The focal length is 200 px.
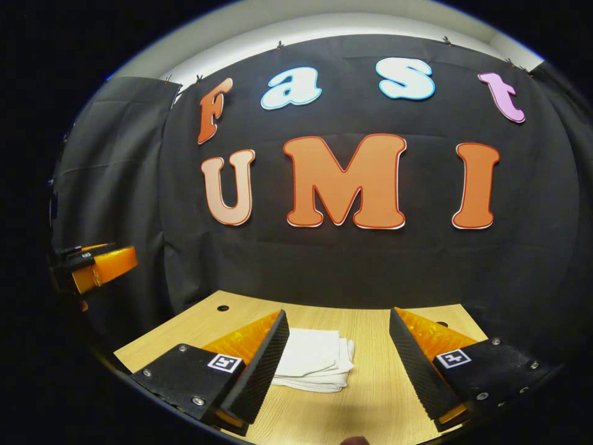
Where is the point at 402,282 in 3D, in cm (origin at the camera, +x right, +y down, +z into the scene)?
(35.7, 23.6, 58.0)

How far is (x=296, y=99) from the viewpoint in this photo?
1.816 feet

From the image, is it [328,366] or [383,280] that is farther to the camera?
[383,280]

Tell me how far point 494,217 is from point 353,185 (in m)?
0.517

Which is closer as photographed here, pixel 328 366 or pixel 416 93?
pixel 328 366

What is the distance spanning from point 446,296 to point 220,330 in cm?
85.3

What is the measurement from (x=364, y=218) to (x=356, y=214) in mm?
30

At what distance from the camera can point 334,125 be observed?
532 mm

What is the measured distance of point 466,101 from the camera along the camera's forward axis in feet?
1.144

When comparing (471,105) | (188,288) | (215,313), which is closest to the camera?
(471,105)

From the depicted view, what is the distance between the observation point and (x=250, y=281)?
0.775 meters

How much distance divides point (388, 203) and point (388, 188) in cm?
4.8

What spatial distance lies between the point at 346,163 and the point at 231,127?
0.475 meters

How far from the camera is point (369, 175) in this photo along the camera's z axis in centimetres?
53.0

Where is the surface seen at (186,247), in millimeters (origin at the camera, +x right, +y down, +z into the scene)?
(-532, 127, 832)

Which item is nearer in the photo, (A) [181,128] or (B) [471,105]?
(B) [471,105]

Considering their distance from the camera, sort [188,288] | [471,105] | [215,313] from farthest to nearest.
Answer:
[188,288]
[215,313]
[471,105]

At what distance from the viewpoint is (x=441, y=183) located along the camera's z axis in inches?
18.28

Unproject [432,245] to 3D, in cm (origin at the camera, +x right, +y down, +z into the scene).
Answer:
(42.9, 8.1, 51.6)

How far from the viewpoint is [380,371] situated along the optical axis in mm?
328

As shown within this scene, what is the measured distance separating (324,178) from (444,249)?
47.1 centimetres

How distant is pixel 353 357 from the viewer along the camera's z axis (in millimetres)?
414

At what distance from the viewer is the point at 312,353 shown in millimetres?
427
